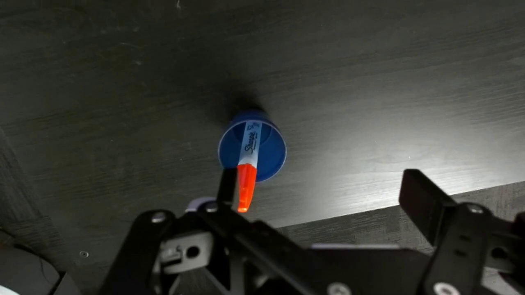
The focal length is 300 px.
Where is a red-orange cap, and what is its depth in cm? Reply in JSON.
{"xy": [247, 170], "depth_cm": 32.4}
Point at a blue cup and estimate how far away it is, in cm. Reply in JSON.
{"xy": [272, 148], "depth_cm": 37.7}
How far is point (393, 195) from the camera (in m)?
0.458
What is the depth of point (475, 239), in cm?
9.1
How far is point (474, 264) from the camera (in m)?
0.080
